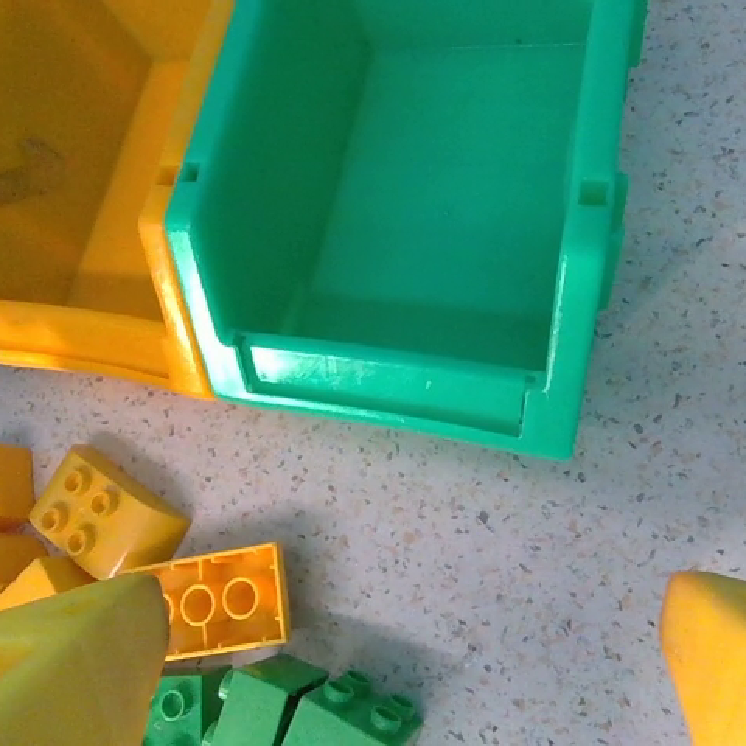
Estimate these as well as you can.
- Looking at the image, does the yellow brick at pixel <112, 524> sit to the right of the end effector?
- no
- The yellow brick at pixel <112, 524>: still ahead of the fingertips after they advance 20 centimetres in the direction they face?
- no
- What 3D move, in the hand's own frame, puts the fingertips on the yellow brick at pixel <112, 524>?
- left 10.9 centimetres; down 7.5 centimetres; forward 10.8 centimetres
